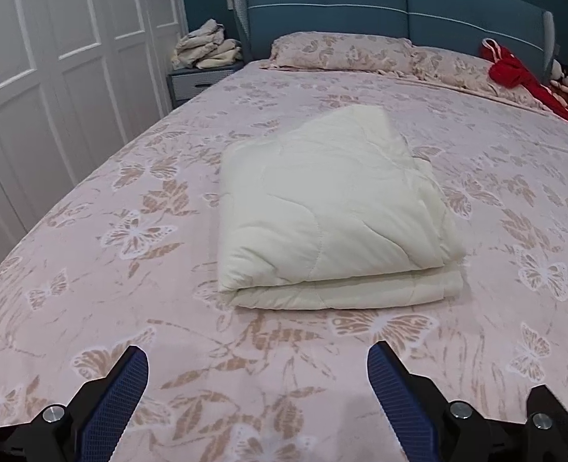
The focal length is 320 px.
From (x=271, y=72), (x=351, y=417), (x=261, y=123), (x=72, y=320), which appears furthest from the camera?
(x=271, y=72)

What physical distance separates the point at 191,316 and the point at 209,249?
0.111 m

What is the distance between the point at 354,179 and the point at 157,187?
0.377m

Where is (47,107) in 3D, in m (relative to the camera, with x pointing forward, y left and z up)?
(0.945, 0.923, 0.525)

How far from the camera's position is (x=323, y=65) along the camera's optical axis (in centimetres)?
130.8

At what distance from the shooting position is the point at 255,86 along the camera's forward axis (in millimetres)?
1103

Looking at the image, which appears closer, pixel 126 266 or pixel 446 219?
pixel 446 219

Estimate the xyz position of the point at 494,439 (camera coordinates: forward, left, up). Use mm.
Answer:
(57, -58, -53)

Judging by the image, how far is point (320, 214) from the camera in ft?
0.984

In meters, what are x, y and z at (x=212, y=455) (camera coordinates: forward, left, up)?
(0.209, 0.055, -0.183)

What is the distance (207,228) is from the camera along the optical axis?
17.66 inches

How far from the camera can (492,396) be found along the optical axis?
23.2cm

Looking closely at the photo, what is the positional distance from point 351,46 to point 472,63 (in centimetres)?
61.4

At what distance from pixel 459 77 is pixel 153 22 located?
5.525ft

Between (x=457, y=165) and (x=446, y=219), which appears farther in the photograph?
(x=457, y=165)

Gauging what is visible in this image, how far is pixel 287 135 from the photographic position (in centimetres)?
40.8

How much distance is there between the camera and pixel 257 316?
33.0 cm

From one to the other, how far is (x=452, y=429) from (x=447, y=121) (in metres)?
0.955

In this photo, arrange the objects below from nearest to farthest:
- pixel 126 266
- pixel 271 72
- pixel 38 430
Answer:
pixel 38 430
pixel 126 266
pixel 271 72

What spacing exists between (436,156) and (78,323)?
2.324 feet

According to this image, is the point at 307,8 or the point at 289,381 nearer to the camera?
the point at 289,381

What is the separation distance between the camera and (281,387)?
0.860ft

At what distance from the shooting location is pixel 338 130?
0.400 meters
